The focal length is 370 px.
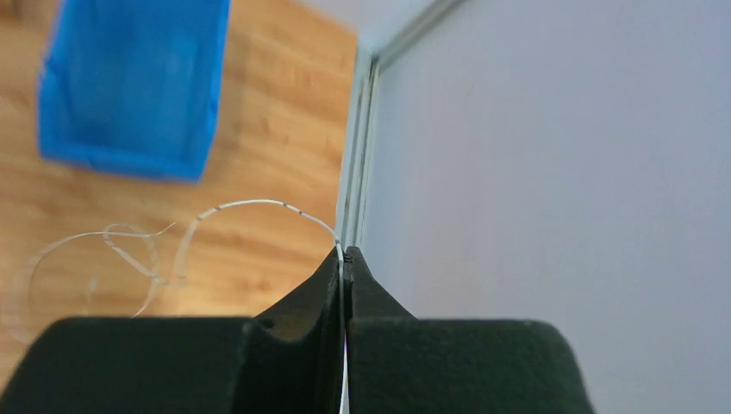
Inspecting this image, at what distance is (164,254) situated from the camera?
1.470 feet

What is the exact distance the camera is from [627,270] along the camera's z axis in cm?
31.5

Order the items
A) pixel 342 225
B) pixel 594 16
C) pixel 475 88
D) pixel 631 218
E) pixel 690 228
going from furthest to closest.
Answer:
pixel 342 225
pixel 475 88
pixel 594 16
pixel 631 218
pixel 690 228

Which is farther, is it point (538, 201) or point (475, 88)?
point (475, 88)

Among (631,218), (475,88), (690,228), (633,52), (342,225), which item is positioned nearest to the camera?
(690,228)

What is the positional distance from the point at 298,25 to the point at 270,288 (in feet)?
1.459

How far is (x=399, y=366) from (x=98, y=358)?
2.5 centimetres

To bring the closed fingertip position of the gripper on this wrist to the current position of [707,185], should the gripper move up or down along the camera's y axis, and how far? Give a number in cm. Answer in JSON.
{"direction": "up", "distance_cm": 3.5}

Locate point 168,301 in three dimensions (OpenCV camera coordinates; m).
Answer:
(-0.231, 0.115, 0.439)

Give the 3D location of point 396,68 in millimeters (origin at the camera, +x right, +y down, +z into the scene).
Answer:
(67, -269, 731)

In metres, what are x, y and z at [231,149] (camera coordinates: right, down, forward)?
(-0.185, -0.078, 0.524)

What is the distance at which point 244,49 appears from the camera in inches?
22.45

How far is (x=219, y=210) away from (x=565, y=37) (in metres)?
0.478

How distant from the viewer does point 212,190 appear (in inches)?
19.58

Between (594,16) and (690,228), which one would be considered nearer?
(690,228)

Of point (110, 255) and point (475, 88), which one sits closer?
point (110, 255)

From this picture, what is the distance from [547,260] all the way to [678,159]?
0.456 feet

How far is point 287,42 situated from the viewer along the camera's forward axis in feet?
2.030

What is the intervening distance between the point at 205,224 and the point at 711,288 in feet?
1.666

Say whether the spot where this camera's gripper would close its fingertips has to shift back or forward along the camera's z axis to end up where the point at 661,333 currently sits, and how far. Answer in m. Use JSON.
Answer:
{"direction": "forward", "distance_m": 0.137}

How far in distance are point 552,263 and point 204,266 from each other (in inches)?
15.96

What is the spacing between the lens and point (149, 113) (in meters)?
0.472

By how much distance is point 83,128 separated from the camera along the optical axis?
0.427 meters

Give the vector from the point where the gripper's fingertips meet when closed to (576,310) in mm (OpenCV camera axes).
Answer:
(205, 78, 192)

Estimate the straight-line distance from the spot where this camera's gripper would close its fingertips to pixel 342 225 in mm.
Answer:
473

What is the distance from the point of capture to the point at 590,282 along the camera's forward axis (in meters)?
0.337

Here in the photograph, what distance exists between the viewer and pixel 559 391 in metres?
0.030
